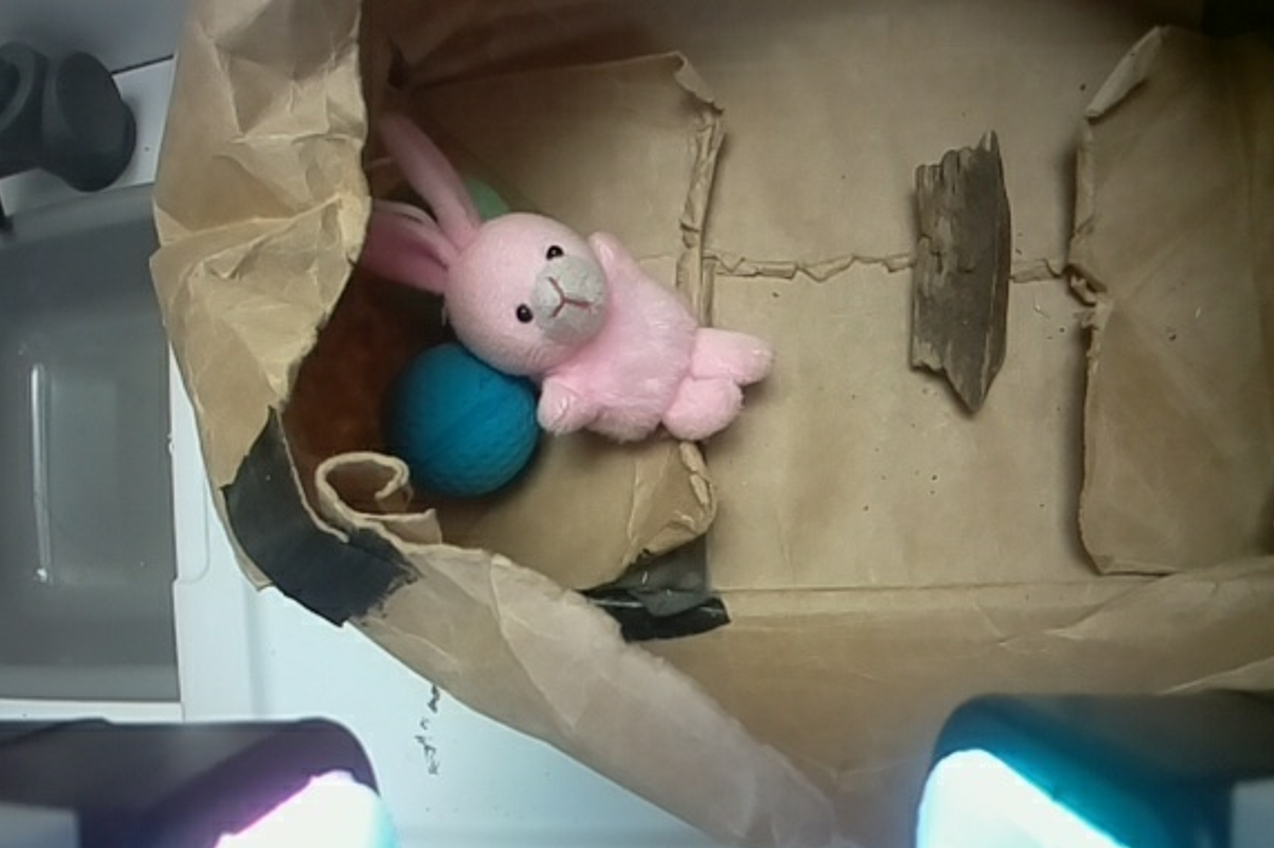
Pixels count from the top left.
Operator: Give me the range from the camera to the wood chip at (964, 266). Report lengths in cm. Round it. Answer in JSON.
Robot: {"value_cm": 19}
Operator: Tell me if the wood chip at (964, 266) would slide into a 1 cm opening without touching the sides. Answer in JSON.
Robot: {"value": false}
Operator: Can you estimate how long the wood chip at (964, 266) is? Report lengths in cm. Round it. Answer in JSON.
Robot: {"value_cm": 7}
